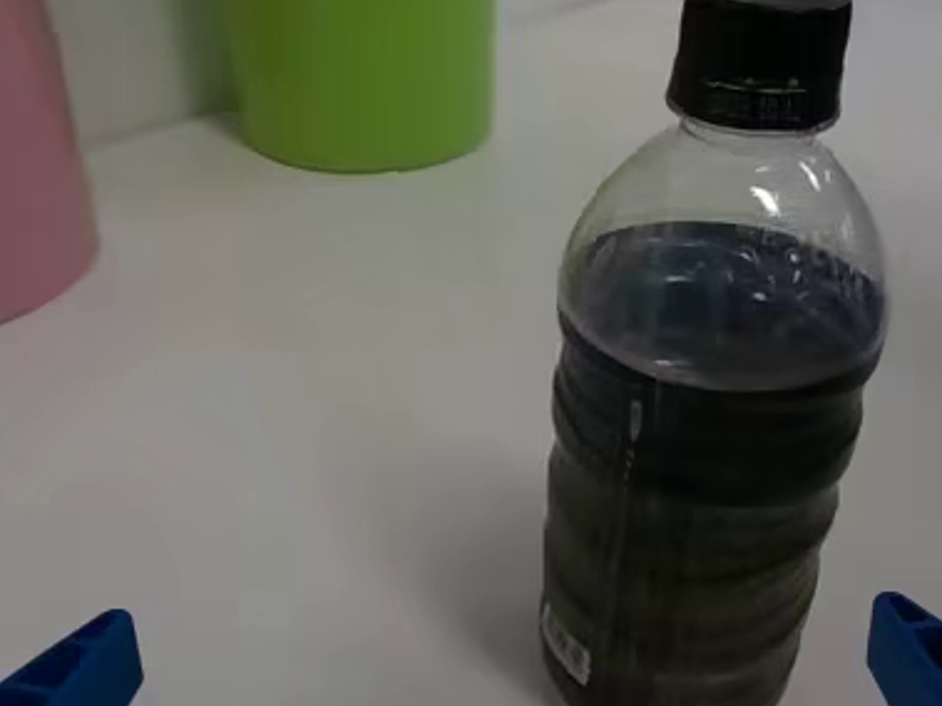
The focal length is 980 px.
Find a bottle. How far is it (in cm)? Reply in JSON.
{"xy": [722, 331], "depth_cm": 18.2}
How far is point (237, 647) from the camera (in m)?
0.283
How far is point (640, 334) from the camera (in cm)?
18.8
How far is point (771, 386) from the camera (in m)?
0.185
